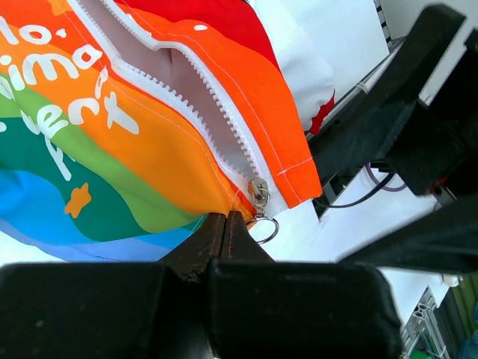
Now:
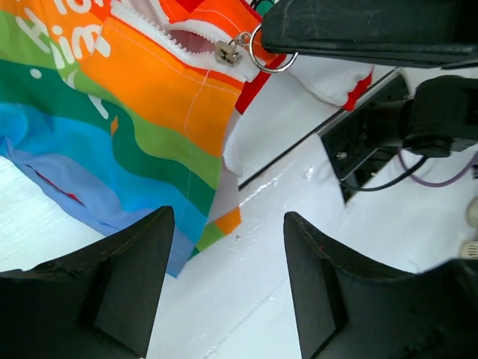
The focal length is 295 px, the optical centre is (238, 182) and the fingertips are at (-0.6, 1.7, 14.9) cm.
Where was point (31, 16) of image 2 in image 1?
out of view
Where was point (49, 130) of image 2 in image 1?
[13, 185]
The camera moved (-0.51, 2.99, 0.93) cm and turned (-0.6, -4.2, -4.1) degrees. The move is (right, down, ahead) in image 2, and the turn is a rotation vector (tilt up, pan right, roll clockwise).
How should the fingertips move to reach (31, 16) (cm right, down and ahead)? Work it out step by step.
In image 1: out of view, so can't triangulate
Depth by eye: about 23.2 cm
Right of the camera: about -16.5 cm
Down from the camera: about -13.3 cm
From the fingertips = (right, down, depth) - fingertips = (-16.5, -13.3, 23.2) - (-0.6, 1.7, 14.9) = (-15.9, -15.0, 8.3) cm
Would closing now pinch that exact spot? no
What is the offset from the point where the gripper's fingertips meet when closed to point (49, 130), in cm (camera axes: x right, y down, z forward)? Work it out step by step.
In image 1: (13, 185)
Lens distortion: small
Without the rotation = (13, 185) rotated by (0.6, 4.2, 4.1) degrees = (46, 167)
Disparity in y = 167 - 130 = 37 px
Pixels from centre = 167 - 182 = -15 px
Depth = (focal length * move down - pixels from centre * move ahead) / disparity = (295 * 2.99 - (-15) * 0.93) / 37 = (882.05 - (-13.95)) / 37 = 896 / 37 = 24.2 cm
Right of the camera: about -15.8 cm
Down from the camera: about -4.3 cm
From the fingertips = (right, down, depth) - fingertips = (-15.8, -4.3, 24.2) - (-0.6, 1.7, 14.9) = (-15.2, -6.0, 9.3) cm
Would closing now pinch that exact spot? no
